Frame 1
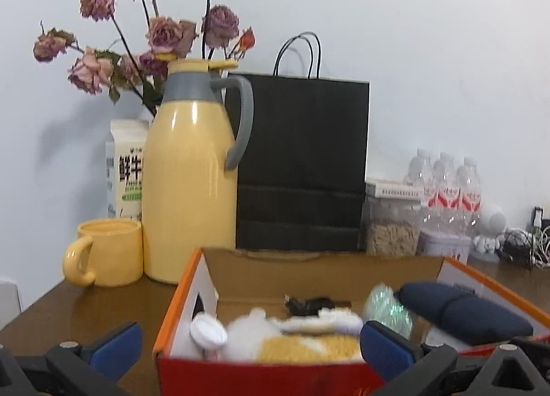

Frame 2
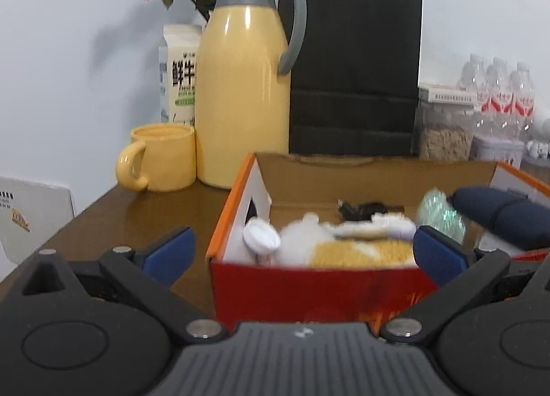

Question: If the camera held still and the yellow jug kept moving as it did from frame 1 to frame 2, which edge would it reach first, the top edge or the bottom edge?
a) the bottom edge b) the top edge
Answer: b) the top edge

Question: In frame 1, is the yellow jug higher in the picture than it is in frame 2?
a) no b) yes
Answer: a) no

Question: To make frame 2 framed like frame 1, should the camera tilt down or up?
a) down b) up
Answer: b) up

